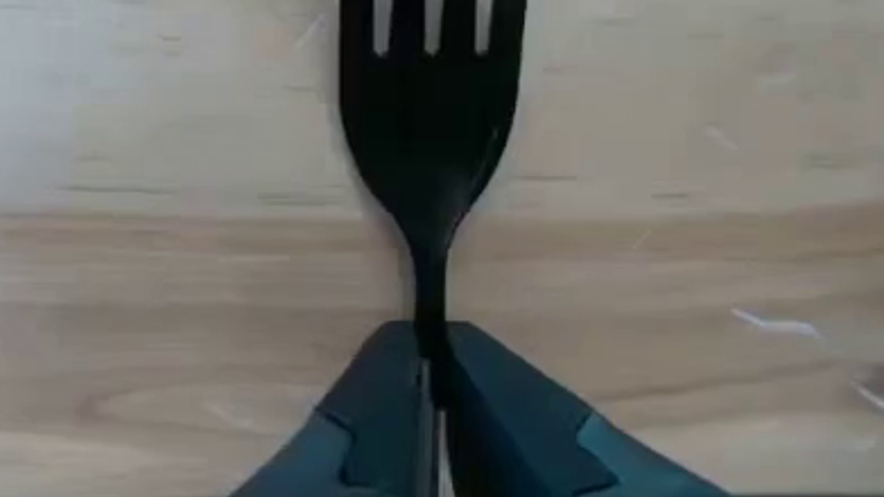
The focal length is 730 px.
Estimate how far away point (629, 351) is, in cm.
10.9
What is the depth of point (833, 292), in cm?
10.8
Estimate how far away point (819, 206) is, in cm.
10.4
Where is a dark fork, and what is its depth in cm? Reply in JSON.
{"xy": [430, 100], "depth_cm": 9.5}
